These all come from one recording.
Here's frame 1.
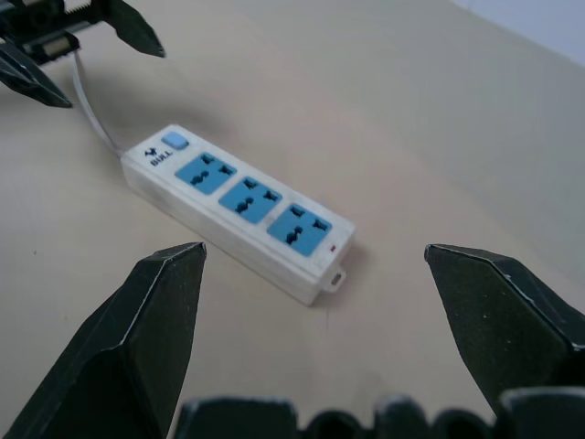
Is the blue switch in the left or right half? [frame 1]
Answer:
left
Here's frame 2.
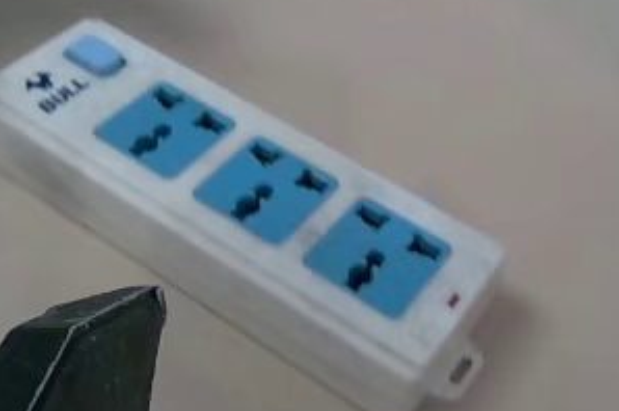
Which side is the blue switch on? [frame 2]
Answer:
left
